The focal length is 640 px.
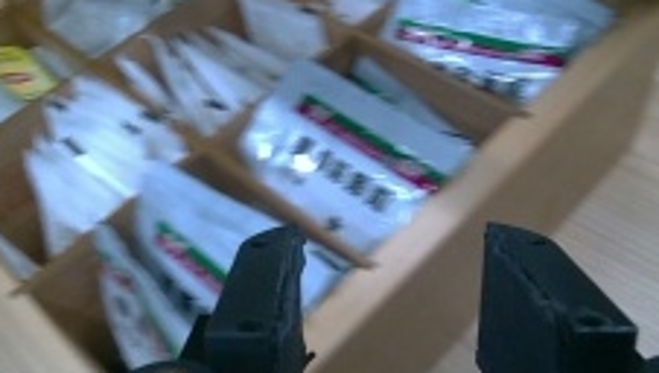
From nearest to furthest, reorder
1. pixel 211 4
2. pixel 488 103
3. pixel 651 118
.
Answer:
1. pixel 488 103
2. pixel 211 4
3. pixel 651 118

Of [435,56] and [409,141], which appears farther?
[435,56]

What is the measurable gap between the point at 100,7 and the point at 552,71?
0.618ft

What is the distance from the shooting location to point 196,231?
17.9 centimetres

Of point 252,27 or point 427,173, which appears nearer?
point 427,173

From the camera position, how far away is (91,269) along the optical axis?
0.607ft

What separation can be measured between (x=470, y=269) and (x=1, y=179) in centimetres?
16.7

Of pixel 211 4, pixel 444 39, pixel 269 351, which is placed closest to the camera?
pixel 269 351

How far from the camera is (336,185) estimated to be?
0.192 meters

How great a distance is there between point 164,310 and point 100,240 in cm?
2.8

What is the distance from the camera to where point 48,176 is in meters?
0.212

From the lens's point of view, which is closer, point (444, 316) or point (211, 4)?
point (444, 316)

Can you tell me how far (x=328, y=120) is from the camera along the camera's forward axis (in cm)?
20.2

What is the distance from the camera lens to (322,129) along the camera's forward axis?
20.3cm

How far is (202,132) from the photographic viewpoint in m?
0.210

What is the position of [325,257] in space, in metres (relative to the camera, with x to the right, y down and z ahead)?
(-0.001, 0.019, 0.167)

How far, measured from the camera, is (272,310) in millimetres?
72

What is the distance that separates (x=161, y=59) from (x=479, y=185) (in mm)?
130

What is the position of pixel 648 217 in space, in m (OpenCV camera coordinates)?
(0.127, 0.012, 0.248)

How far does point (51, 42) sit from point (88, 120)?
67mm

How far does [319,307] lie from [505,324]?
80 mm

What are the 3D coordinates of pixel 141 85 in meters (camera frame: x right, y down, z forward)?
(-0.068, -0.036, 0.233)

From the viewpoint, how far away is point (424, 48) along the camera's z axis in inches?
8.75
